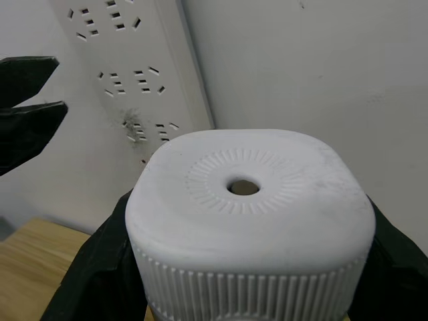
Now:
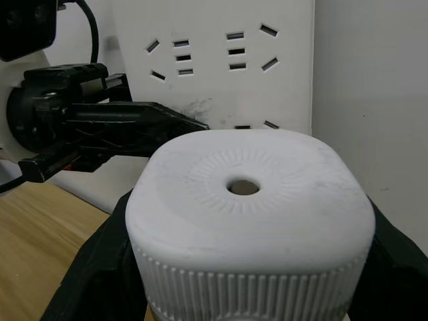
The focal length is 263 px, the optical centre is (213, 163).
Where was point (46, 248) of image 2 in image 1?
[49, 282]
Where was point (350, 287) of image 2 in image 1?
on the gripper
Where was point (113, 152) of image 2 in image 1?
moved
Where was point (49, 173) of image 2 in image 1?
moved
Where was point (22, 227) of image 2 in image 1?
[24, 267]
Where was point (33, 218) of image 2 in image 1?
[34, 256]
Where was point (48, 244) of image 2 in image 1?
[50, 278]
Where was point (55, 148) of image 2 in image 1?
moved
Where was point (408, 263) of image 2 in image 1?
on the gripper
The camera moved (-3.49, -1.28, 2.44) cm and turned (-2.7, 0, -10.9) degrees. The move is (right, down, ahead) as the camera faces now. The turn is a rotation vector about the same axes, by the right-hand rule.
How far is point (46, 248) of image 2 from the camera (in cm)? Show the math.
Match in image 1: (49, 282)
Lens distortion: small
Without the rotation = (49, 282) rotated by (2.7, 0, 10.9) degrees = (34, 235)
Shift in y = 235 - 248 = -13 px
Pixels from centre = 235 - 163 = 72 px
Depth = (focal length * move down - pixels from centre * move ahead) / shift = (263 * (-1.28) - 72 * 2.44) / (-13) = (-336.64 - 175.68) / (-13) = -512.32 / (-13) = 39.4 cm
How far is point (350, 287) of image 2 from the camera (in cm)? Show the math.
Match in image 1: it moves with the camera, so can't triangulate
Estimated depth ≈ 6.1 cm
